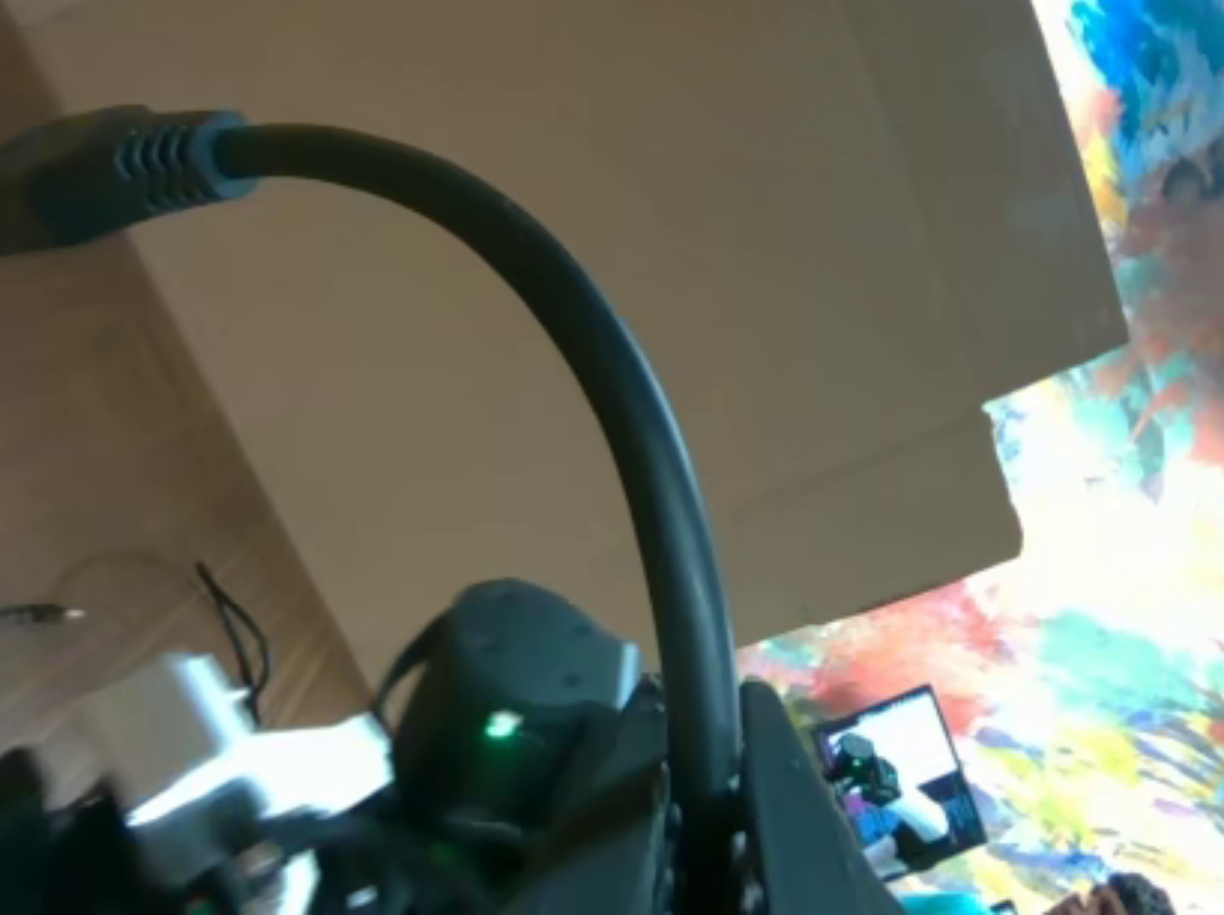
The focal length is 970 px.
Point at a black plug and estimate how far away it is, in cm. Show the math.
Pixel: (103, 168)
Opposite edges: (72, 118), (104, 231)
Apparent span = sqrt((104 - 72)**2 + (231 - 118)**2) = 117 px
Physical span ~ 1.6 cm
Depth = focal length * physical span / apparent span = 970 * 1.6 / 117 = 13.3 cm
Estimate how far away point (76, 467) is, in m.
0.705
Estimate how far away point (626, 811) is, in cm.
6.5
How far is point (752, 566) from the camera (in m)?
0.912
